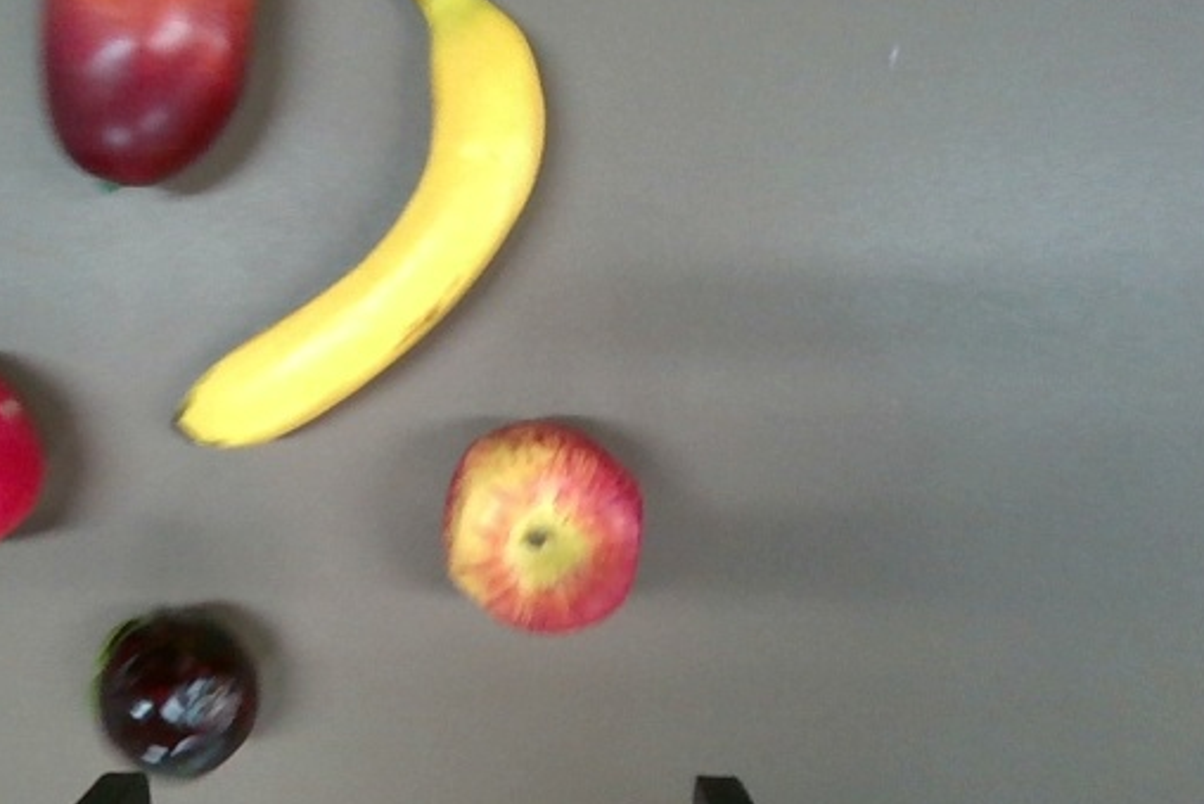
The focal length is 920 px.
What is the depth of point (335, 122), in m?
0.331
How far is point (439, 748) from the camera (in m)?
0.380
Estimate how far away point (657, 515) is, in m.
0.357
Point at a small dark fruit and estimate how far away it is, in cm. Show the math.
Pixel: (181, 693)
Edge pixels: (117, 636), (234, 754)
Size in the image = √((234 − 117)² + (754 − 636)²) = 166 px
Real size ≈ 6.1 cm
Depth = focal length × real size / size in the image = 920 × 6.1 / 166 = 33.8 cm
